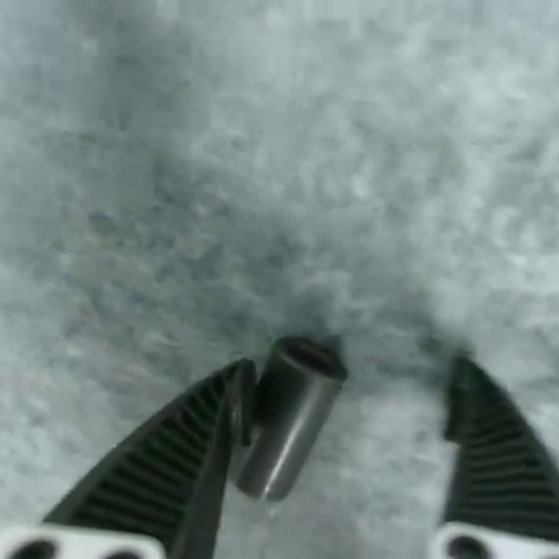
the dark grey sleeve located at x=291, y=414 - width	1.6 cm
